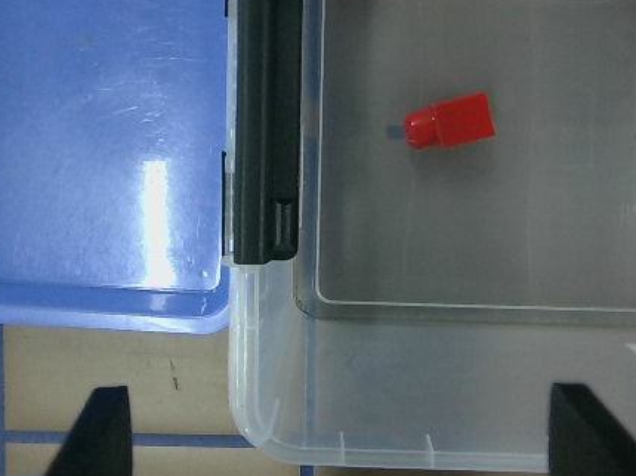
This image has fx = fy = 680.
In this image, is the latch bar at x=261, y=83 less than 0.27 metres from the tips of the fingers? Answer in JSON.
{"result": true}
